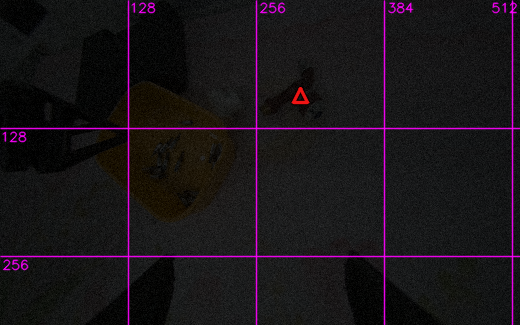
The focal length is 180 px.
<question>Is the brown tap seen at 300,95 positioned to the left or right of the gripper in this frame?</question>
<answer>right</answer>
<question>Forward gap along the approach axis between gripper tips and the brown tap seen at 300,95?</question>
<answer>234mm</answer>
